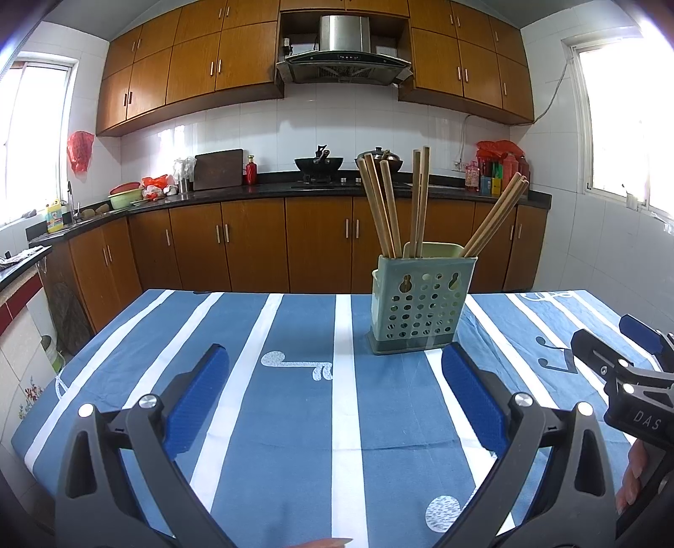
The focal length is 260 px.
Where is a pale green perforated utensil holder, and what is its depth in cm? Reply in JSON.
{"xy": [417, 295], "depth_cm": 31.1}
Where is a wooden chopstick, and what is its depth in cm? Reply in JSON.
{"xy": [391, 200], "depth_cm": 24.0}
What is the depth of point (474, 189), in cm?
178.7
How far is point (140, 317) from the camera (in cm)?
38.9
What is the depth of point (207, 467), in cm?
17.0
